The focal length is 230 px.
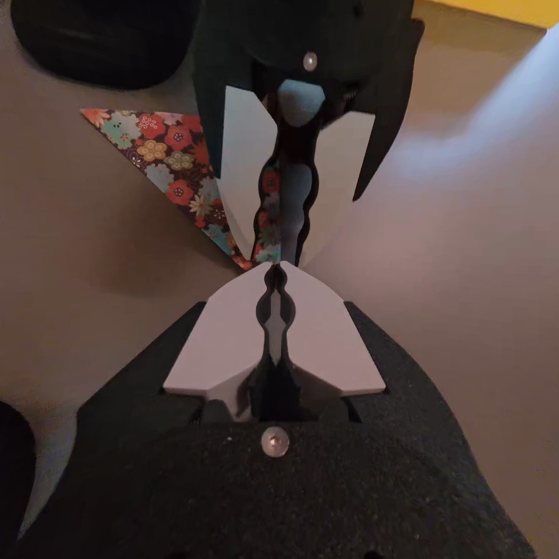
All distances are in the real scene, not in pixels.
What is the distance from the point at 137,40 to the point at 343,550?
288 millimetres

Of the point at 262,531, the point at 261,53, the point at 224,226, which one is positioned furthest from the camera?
the point at 224,226

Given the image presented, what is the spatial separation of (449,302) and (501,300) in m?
0.044

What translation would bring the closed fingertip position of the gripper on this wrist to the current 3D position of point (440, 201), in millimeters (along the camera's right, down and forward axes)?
(136, -57, 52)

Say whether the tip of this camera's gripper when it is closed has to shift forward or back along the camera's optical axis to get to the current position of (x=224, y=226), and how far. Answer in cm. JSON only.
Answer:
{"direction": "forward", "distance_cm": 3.4}

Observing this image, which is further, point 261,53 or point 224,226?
point 224,226

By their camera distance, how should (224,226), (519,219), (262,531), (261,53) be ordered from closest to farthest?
1. (262,531)
2. (261,53)
3. (224,226)
4. (519,219)

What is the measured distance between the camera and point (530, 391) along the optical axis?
17.7 centimetres

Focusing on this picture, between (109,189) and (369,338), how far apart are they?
205 millimetres

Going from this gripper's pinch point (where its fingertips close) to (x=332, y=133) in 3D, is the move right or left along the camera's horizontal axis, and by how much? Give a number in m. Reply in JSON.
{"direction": "right", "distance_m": 0.028}

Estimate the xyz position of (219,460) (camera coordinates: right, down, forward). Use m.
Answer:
(-0.012, 0.036, 0.047)

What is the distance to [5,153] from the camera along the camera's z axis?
0.571ft

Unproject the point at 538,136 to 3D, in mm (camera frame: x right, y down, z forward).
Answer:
(237, -130, 214)

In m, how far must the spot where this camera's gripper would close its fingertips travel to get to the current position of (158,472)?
0.111

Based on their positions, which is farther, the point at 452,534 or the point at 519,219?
the point at 519,219

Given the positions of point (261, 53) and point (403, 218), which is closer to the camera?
point (261, 53)

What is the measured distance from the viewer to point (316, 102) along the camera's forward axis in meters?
0.149

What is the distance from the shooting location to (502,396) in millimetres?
175

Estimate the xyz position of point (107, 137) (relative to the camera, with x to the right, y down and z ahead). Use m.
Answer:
(-0.134, -0.111, 0.183)

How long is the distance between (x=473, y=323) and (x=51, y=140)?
1.159ft

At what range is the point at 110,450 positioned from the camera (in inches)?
2.03

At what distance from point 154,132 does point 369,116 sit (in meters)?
0.165

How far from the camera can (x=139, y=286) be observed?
0.549ft

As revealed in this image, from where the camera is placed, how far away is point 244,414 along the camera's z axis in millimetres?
159

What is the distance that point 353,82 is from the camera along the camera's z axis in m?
0.108

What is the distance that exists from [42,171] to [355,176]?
22.4 cm

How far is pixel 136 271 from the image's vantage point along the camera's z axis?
169 mm
